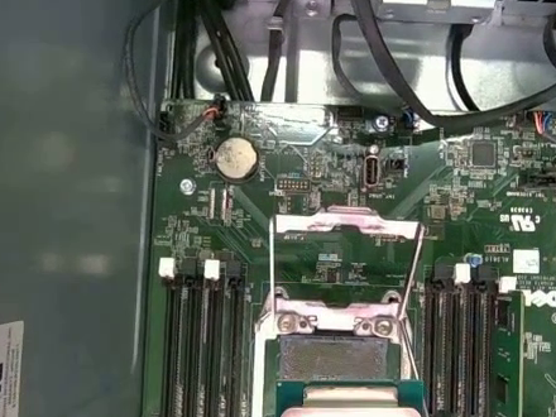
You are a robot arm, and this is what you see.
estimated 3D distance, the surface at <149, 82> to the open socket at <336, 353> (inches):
6
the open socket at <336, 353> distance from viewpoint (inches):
9
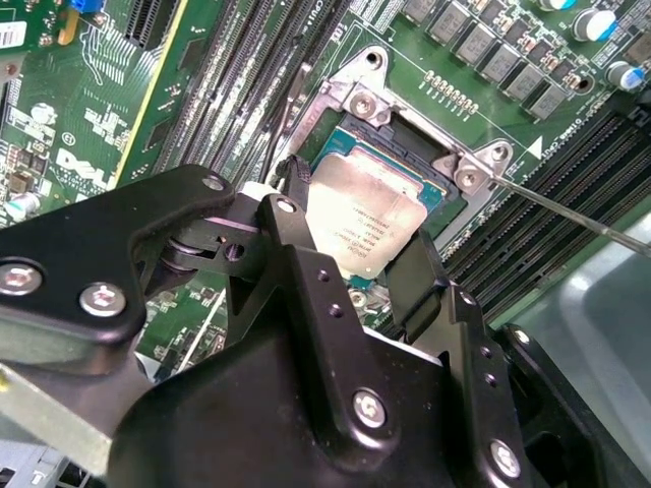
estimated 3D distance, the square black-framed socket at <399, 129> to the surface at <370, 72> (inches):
1
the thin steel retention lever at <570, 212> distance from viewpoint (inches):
4
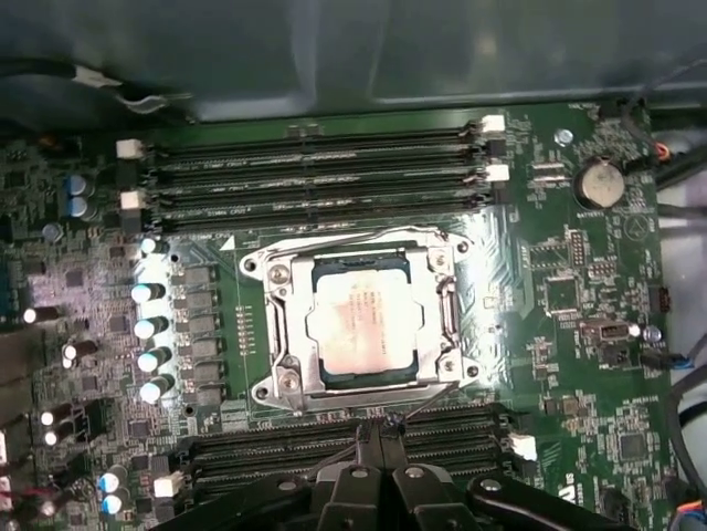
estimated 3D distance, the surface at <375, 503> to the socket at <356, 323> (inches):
4
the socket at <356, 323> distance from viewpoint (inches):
7
